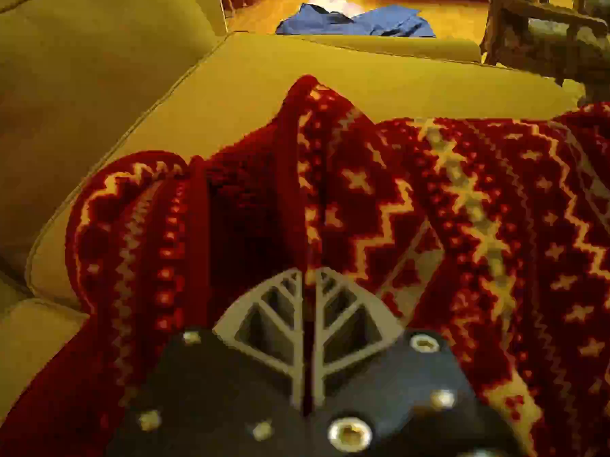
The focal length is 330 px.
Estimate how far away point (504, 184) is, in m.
0.155
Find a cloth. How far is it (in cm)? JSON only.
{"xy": [387, 21], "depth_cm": 253.5}
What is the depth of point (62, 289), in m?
0.282
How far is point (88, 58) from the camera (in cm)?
42.1
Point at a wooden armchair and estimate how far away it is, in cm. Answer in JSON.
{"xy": [542, 38], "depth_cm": 115.3}
